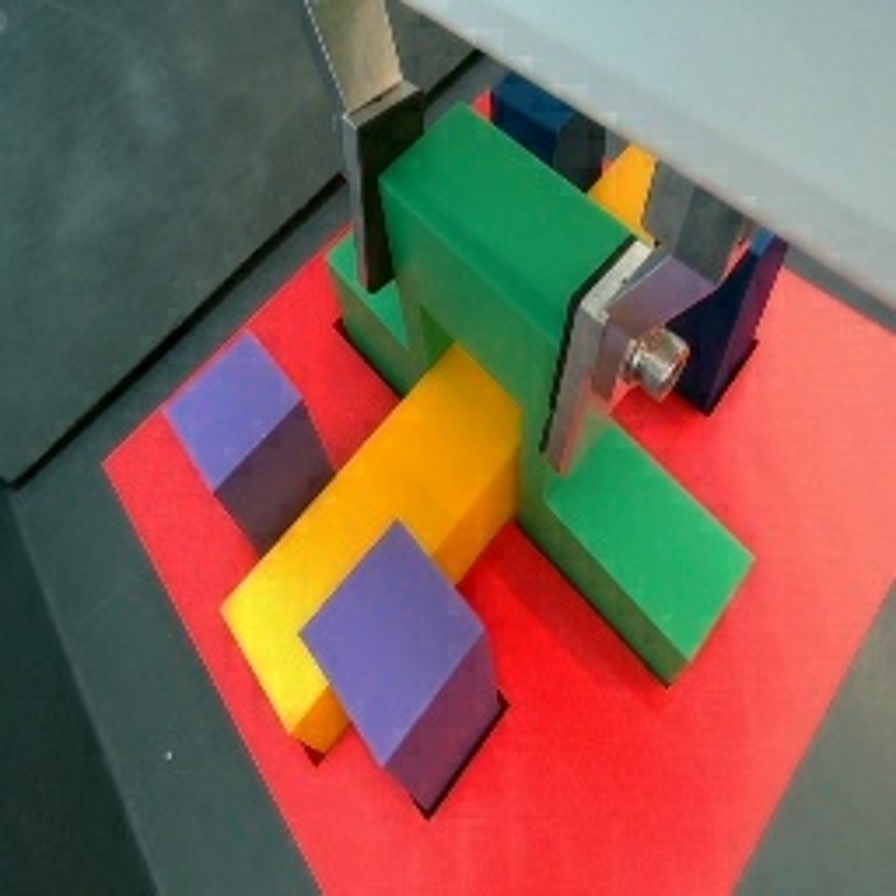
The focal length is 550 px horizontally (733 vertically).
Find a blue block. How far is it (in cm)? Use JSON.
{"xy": [558, 134], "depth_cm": 18.0}
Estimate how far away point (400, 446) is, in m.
0.171
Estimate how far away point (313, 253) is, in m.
0.337
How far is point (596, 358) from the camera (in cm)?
11.5
